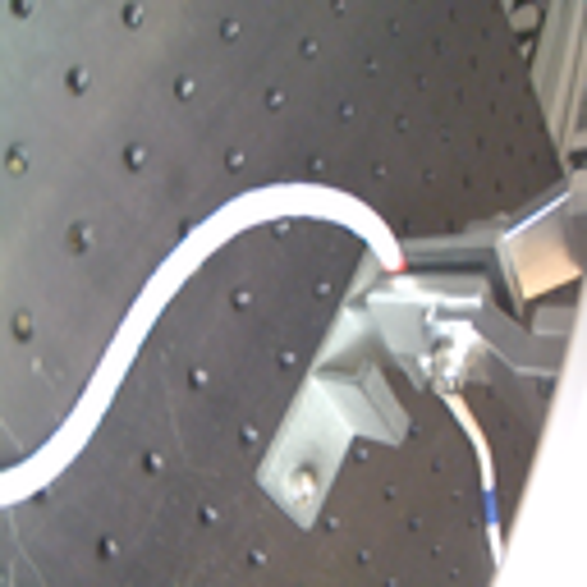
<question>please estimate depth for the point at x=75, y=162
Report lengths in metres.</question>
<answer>0.126</answer>
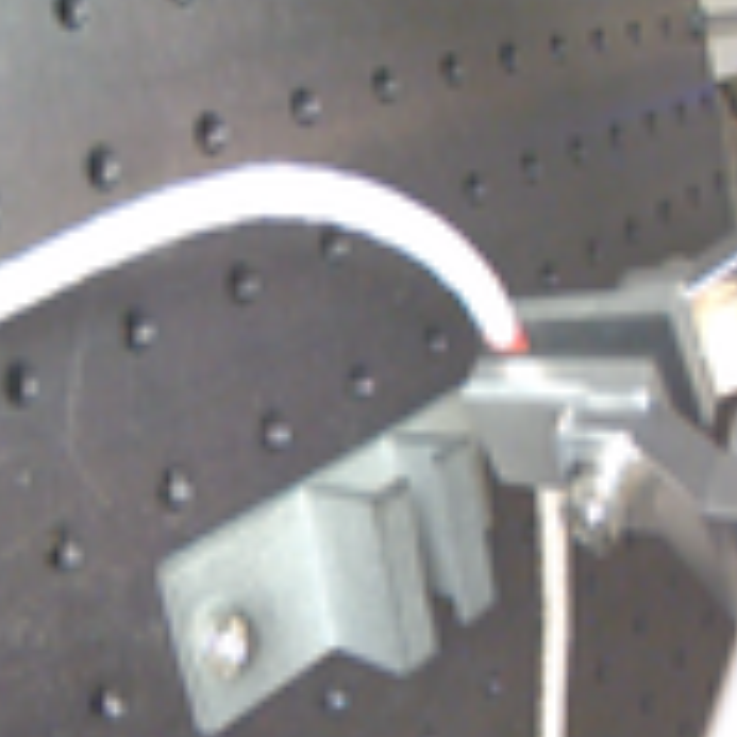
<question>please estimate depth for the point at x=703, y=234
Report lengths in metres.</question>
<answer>0.288</answer>
